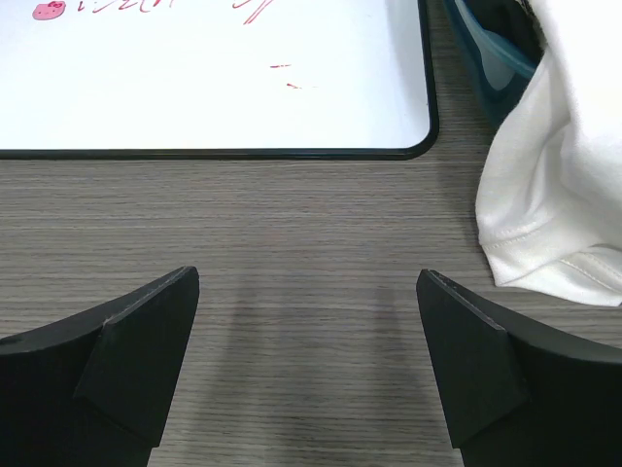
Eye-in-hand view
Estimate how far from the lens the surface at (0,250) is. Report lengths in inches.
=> 8.9 inches
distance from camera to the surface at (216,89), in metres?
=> 0.274 metres
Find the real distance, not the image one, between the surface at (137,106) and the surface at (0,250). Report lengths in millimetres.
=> 127 millimetres
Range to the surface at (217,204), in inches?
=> 9.1 inches
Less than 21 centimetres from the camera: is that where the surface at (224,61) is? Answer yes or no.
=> no
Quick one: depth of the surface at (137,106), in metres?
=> 0.271 metres
